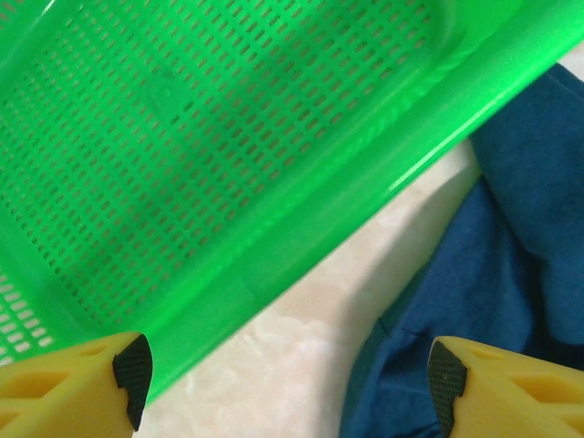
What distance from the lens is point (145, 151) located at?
0.224 meters

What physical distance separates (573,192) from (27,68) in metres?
0.322

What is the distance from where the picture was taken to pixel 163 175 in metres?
0.222

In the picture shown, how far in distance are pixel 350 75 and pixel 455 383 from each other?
16.7cm

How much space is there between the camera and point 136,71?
8.76 inches

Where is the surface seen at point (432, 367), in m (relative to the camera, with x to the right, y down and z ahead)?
(0.038, 0.038, 0.092)

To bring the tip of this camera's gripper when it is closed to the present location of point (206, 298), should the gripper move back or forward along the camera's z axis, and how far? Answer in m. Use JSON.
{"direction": "forward", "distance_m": 0.032}

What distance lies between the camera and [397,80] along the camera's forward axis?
19.4 cm

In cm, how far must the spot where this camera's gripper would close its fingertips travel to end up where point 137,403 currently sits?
4.0

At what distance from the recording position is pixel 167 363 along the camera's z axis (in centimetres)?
12.5

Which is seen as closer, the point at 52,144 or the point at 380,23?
the point at 380,23

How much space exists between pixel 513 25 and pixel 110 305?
24.8cm

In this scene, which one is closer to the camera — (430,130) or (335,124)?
(430,130)

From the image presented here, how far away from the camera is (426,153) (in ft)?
0.346

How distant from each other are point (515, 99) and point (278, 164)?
0.123 metres

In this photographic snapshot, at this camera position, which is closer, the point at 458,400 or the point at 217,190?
the point at 458,400

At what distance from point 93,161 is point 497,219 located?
240mm

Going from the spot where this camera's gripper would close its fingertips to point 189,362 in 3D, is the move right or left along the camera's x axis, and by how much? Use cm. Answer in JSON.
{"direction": "left", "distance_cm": 3.4}

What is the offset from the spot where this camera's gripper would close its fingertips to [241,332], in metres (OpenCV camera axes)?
(-0.028, 0.034, 0.126)

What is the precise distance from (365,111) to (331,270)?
0.091 meters

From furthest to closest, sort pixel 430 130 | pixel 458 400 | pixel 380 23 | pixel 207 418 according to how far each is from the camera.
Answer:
1. pixel 207 418
2. pixel 380 23
3. pixel 430 130
4. pixel 458 400

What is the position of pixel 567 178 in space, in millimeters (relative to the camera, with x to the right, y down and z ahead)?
(128, -20, 161)

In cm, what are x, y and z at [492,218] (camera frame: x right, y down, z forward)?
(10.5, -0.2, 18.1)

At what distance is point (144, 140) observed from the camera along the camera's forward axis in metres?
0.223

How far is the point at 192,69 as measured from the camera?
8.49 inches

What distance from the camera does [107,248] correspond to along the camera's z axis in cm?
23.2

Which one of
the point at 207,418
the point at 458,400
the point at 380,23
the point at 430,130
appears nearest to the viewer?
the point at 458,400
